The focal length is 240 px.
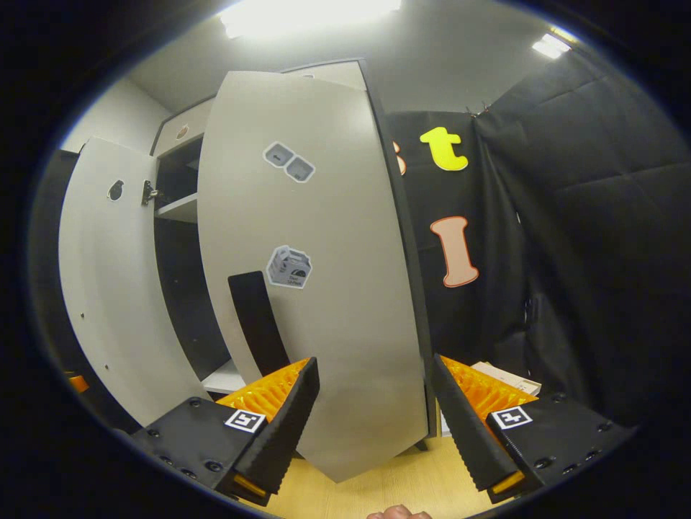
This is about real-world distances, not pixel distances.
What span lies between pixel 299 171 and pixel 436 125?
0.911 metres

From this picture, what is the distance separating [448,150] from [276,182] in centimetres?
86.3

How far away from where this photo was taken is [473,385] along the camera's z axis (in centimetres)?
8.8

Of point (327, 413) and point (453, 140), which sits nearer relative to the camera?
point (327, 413)

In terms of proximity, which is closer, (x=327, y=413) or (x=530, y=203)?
(x=327, y=413)

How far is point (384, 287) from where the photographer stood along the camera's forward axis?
293mm

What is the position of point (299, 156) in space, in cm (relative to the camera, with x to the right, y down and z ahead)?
(-6.5, -15.6, 27.8)

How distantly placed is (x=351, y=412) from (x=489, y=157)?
1.134 m

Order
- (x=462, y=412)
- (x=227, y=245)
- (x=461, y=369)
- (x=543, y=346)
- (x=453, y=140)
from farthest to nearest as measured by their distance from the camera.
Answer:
(x=453, y=140), (x=543, y=346), (x=227, y=245), (x=461, y=369), (x=462, y=412)

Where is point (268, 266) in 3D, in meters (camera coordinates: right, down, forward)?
(-0.096, 0.009, 0.274)

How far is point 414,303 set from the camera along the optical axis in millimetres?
299

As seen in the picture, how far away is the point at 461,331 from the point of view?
796mm

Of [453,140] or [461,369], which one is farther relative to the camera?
[453,140]

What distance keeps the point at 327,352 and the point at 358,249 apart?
0.160 m

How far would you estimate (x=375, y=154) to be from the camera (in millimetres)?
290

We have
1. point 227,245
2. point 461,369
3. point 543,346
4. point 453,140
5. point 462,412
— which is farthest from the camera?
point 453,140

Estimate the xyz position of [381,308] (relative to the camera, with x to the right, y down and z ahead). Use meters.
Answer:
(0.047, 0.074, 0.293)

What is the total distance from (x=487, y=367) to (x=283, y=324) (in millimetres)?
649

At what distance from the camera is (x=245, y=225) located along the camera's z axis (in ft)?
0.889

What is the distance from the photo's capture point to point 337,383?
0.941 ft

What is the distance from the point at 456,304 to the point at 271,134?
0.851m

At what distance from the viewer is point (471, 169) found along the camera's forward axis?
80.9cm

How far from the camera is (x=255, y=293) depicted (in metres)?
0.265
